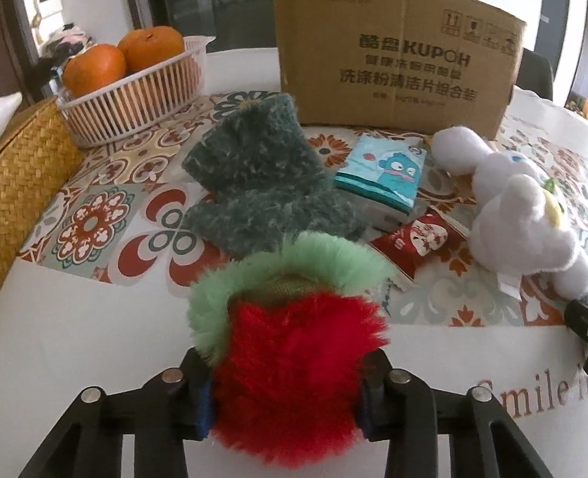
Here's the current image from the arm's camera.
- Note to self: check how much farther the spot at pixel (428, 54) is from the camera than the spot at pixel (336, 321). Report lengths in centimeters.
- 10.2 centimetres
- Am I right that the spot at pixel (441, 407) is closer to the camera than the spot at pixel (111, 259), or not?
- yes
- Need depth of the spot at pixel (391, 158) from the camera. Report lengths in centimeters.
- 17.9 centimetres
- Depth reading at the spot at pixel (104, 323)? Report lengths in centimeters.
- 13.9 centimetres
- How far is the spot at pixel (428, 54) to the spot at pixel (104, 323)? Report lengths in centimeters.
- 31.4 centimetres
- What's the depth to the spot at pixel (412, 388)? Report lengths in centimeters.
- 6.9 centimetres
- Based on this photo, what's the distance between the spot at pixel (391, 158) and the spot at pixel (441, 407)? Report lengths in centimeters.
- 15.6 centimetres
